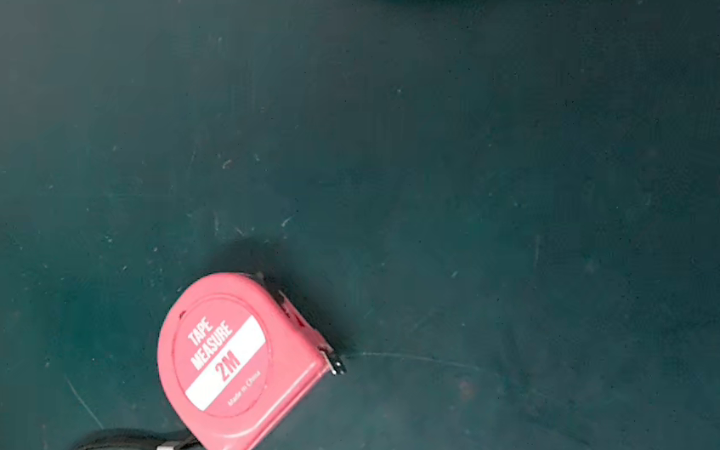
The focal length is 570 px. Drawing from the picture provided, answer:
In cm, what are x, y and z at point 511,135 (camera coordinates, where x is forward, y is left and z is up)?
(21.6, -4.7, 2.8)

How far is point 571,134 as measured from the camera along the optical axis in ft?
0.695

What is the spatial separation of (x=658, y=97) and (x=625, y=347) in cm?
7.2

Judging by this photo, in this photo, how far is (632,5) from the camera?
213 mm

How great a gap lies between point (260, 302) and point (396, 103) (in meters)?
0.086

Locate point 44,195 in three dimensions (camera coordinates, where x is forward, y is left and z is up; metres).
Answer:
(0.267, 0.162, 0.016)

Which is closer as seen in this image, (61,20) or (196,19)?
(196,19)

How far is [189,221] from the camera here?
0.798ft

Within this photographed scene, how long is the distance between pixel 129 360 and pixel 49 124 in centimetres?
12.5

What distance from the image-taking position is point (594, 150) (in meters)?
0.209

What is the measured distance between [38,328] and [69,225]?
0.052 meters

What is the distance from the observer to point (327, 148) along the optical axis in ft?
0.761

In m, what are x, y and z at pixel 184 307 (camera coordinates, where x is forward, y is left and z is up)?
(0.216, 0.069, -0.030)

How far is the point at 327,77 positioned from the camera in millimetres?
236

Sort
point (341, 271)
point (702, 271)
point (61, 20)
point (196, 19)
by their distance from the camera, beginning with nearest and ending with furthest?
point (702, 271), point (341, 271), point (196, 19), point (61, 20)

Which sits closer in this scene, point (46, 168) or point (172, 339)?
point (172, 339)

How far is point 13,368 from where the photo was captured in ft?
0.852

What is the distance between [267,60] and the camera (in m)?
0.244

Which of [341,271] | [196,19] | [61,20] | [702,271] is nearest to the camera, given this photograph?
[702,271]

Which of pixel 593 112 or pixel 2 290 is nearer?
pixel 593 112

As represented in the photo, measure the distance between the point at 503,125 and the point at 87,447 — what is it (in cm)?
21.3

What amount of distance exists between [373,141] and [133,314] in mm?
127

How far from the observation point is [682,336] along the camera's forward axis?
0.645ft
